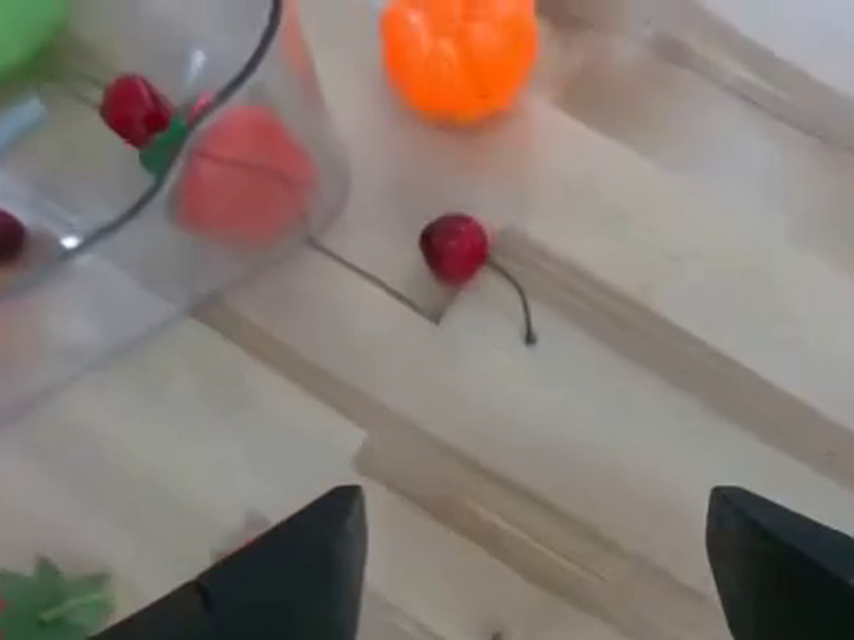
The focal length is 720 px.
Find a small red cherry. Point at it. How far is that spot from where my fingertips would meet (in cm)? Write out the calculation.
Where the fingertips would meet: at (562, 520), depth ≈ 10.9 cm
Small red cherry: at (135, 109), depth ≈ 23.1 cm
Forward = object depth - fingertip depth = 23.1 - 10.9 = 12.2 cm
Right of the fingertips ≈ -12.6 cm
Down from the fingertips ≈ -11.2 cm
Total distance = sqrt(forward^2 + right^2 + down^2) = sqrt(12.2^2 + (-12.6)^2 + (-11.2)^2) = 20.8 cm
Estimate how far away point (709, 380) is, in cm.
24.4
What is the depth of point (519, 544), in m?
0.242
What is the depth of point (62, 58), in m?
0.266
